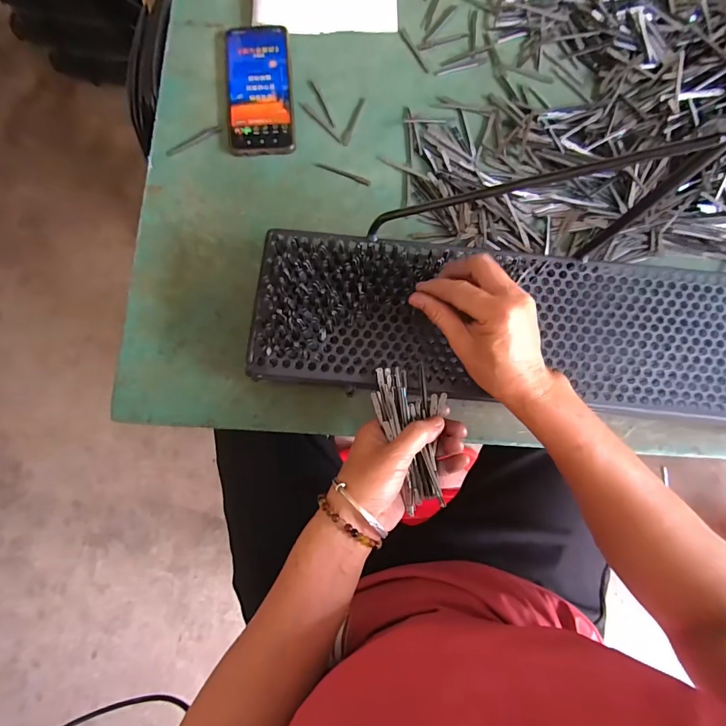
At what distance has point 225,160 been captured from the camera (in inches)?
18.77

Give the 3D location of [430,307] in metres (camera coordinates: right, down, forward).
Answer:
(0.056, -0.046, 0.329)

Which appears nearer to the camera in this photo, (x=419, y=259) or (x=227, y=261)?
(x=419, y=259)

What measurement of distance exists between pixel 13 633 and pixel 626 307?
4.698ft

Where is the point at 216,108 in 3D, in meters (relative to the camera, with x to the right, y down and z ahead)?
(-0.173, -0.302, 0.484)

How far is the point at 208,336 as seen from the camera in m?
0.43

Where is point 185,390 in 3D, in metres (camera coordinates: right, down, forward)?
(-0.187, 0.030, 0.427)

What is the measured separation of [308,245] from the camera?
1.243 ft

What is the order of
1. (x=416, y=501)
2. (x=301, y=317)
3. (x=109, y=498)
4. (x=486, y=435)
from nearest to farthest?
(x=416, y=501), (x=301, y=317), (x=486, y=435), (x=109, y=498)

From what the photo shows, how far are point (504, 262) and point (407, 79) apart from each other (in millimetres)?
293

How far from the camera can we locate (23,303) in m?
1.09

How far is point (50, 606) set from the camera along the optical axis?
99.4cm

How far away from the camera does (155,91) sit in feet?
1.58

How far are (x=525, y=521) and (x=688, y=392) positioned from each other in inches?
8.55

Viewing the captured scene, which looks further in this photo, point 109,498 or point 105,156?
point 105,156

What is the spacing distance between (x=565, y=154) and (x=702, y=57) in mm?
205

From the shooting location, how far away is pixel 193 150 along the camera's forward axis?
0.47 meters

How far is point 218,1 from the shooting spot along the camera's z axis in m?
0.51

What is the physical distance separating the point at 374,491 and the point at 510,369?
13.9 cm

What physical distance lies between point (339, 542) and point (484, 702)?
127mm

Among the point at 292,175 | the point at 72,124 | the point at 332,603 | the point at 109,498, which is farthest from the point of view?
the point at 72,124

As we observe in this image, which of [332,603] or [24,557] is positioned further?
[24,557]

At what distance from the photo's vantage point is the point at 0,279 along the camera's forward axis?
1.08 m
